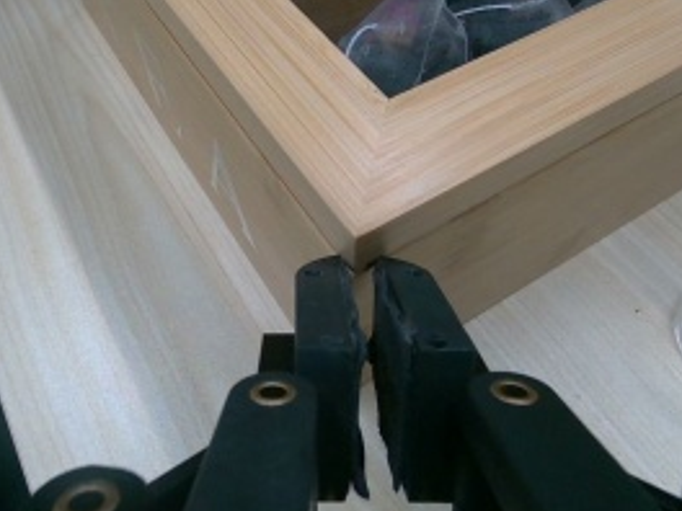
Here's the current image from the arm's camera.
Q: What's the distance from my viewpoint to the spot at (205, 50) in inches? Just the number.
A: 4.7
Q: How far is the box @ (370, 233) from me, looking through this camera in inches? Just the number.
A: 3.7
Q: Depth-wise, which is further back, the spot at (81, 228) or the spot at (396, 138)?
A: spot at (81, 228)
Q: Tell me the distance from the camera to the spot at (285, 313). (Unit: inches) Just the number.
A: 7.0
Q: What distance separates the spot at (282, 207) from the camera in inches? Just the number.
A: 4.2
